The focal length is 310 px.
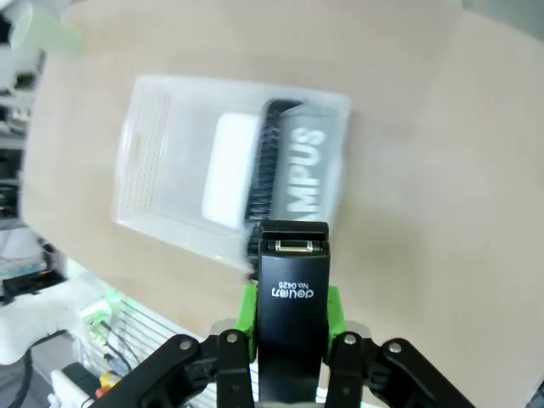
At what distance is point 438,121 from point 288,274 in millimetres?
324

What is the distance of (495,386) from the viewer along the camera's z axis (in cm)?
32.2

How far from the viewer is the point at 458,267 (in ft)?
1.11

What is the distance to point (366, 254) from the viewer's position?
37.6 centimetres

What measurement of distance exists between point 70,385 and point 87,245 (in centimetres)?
62.0

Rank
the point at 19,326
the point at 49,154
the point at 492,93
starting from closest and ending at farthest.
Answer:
the point at 492,93
the point at 19,326
the point at 49,154

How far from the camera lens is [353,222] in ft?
1.24

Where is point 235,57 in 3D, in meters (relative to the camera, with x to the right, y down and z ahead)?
(-0.052, -0.223, 0.408)

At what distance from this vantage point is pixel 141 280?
50.2 centimetres

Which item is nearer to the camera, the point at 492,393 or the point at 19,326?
the point at 492,393

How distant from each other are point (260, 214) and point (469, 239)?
263mm

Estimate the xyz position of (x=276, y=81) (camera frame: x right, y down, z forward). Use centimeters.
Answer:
(0.7, -17.5, 39.2)

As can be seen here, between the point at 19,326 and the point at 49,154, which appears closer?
the point at 19,326

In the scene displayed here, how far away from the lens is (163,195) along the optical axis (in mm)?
466

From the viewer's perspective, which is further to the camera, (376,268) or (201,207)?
(201,207)

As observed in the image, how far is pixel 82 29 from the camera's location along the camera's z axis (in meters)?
0.52

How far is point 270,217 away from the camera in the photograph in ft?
1.02

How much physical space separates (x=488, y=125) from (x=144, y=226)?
48.1cm

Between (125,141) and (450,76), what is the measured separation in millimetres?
445

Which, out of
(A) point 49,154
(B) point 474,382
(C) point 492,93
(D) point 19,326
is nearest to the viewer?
(C) point 492,93

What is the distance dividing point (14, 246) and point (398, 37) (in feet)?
8.85

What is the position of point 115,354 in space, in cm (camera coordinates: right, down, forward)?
(-45.2, 41.4, 73.9)

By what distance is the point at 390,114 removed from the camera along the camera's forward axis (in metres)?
0.35
